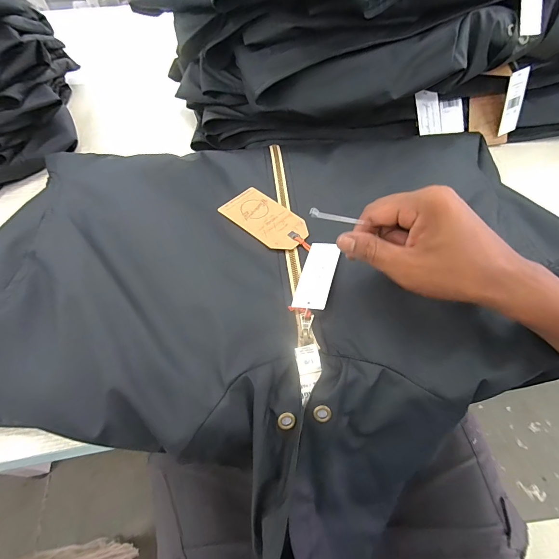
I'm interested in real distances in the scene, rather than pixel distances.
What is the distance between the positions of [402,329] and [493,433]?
96.0 cm

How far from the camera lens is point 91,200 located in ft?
1.061

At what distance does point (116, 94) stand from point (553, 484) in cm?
143.7

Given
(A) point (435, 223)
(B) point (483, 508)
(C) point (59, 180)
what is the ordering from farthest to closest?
(B) point (483, 508)
(C) point (59, 180)
(A) point (435, 223)

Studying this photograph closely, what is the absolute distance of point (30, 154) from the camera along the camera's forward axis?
1.451 feet

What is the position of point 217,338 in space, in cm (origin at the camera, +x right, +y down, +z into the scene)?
(-5.2, 5.0, 26.5)

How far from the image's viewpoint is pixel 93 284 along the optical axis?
10.30 inches

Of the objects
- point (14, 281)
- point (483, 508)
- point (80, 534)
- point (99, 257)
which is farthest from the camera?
point (80, 534)

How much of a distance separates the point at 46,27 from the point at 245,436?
74.5 centimetres

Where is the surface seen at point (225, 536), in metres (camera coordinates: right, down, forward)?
(-0.070, 0.331, 0.407)

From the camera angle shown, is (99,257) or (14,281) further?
(99,257)

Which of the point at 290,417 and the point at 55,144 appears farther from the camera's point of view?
the point at 55,144

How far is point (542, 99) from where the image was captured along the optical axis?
0.463m

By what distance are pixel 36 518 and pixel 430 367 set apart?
108.7 cm

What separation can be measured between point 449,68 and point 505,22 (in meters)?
0.086

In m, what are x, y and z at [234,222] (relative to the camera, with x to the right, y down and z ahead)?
(-0.050, -0.064, 0.352)

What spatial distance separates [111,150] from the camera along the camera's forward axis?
50.0 cm

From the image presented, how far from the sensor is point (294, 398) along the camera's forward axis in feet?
0.834

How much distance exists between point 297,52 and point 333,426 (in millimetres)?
407

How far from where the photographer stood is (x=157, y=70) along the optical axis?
2.106 feet

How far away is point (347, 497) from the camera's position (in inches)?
11.77

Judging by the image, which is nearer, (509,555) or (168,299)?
(168,299)

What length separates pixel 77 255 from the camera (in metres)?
0.275
